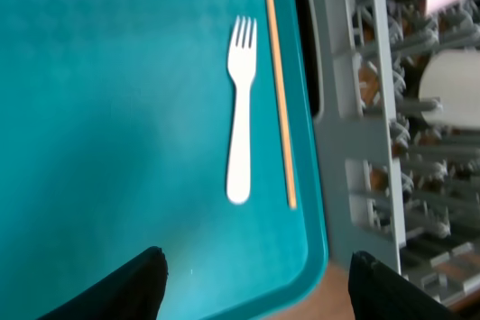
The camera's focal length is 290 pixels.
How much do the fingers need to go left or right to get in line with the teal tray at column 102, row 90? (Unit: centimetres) left: 12.0
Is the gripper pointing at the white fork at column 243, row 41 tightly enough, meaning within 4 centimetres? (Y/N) N
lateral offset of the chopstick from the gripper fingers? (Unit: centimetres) right: 2.3
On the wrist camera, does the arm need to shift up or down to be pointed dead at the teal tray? up
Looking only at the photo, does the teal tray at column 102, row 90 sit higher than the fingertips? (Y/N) Y
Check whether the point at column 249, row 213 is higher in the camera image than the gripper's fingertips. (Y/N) Y
